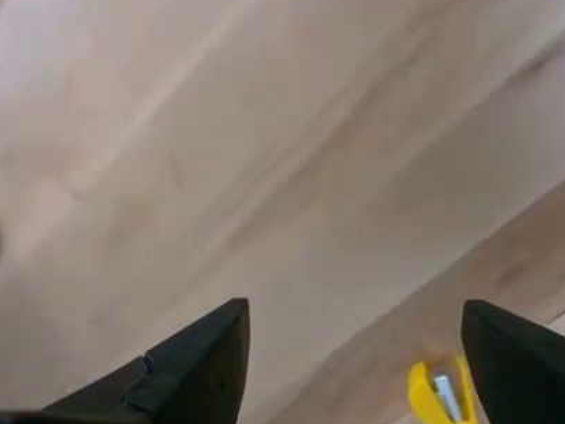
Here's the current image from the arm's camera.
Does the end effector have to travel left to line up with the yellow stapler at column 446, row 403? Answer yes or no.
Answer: No.
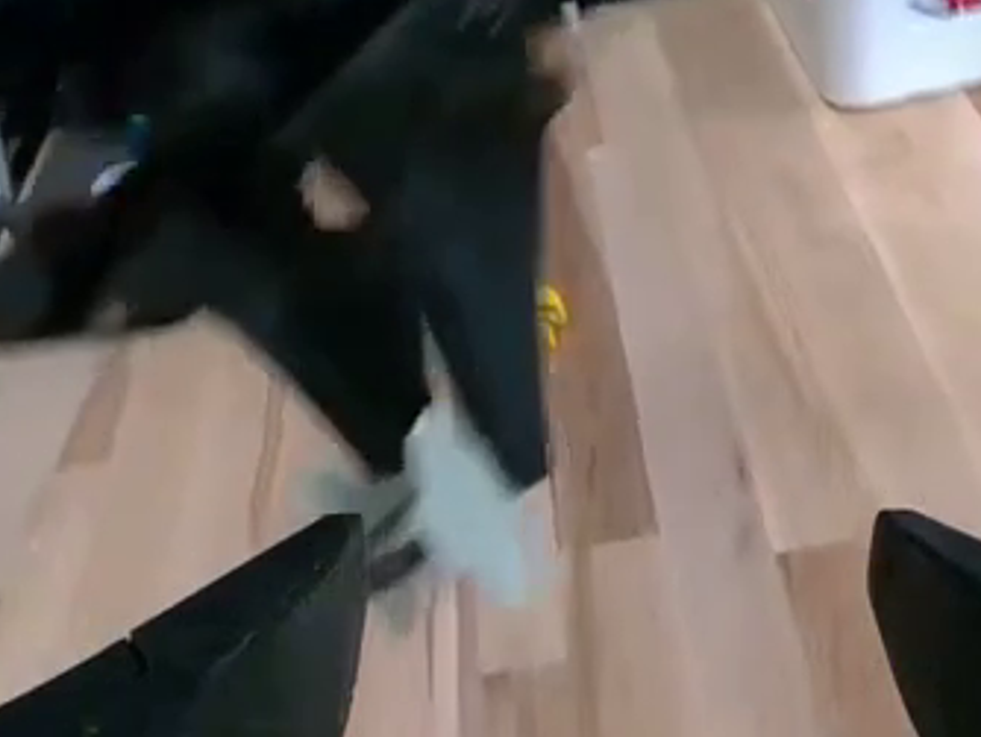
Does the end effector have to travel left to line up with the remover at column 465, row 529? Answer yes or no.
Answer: Yes.
